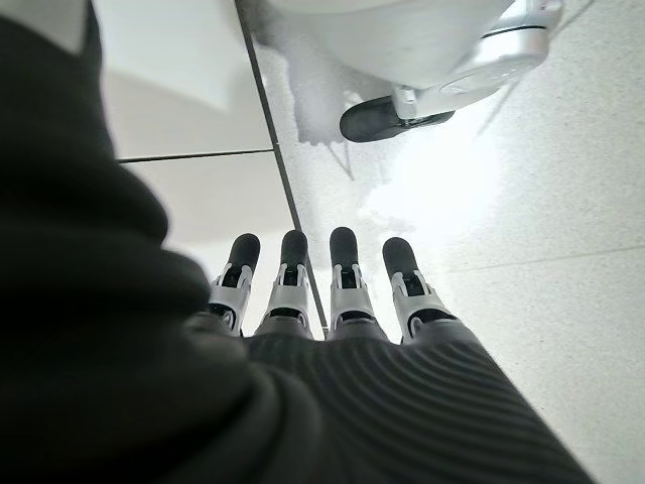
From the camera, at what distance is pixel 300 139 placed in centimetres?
54.5

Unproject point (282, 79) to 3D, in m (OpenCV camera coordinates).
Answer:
(-0.025, -0.286, 0.525)

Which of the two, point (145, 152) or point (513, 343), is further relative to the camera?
point (513, 343)

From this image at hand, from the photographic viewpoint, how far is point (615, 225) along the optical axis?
0.450 meters

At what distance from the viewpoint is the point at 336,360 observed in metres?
0.063

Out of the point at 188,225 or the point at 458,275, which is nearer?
the point at 188,225

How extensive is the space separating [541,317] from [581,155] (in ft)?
0.876

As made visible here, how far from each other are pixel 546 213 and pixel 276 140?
1.468 ft

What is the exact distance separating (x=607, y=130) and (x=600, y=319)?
30.1 cm

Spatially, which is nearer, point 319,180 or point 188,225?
point 188,225

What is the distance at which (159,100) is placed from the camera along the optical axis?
26.8cm

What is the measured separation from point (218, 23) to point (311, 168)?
258 millimetres

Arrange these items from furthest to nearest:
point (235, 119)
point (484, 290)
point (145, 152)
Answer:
1. point (484, 290)
2. point (235, 119)
3. point (145, 152)

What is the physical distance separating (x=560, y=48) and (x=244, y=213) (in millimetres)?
494

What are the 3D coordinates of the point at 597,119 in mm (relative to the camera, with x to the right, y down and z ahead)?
(431, -177, 421)

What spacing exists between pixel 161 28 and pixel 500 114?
0.469 m

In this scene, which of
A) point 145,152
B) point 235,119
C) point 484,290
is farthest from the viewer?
point 484,290

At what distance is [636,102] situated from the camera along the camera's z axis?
1.318 ft

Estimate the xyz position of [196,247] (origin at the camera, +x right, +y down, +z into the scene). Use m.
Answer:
(-0.095, 0.004, 0.283)

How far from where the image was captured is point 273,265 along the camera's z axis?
0.418 meters

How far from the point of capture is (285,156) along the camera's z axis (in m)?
0.561

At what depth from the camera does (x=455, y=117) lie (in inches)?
18.59

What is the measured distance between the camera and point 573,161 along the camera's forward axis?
1.455ft
